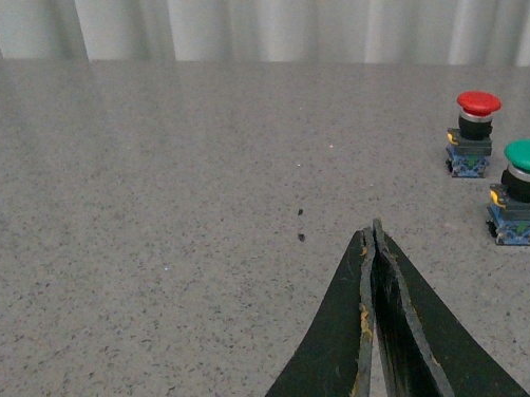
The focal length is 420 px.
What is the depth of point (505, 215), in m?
0.31
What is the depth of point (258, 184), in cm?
39.2
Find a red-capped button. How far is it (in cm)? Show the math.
Pixel: (478, 104)
Endpoints: (458, 104), (500, 104)
Apparent size = 500 - 458 = 42 px
True size ≈ 3.6 cm
Depth = focal length · true size / apparent size = 420 · 3.6 / 42 = 36.0 cm
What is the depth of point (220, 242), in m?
0.32
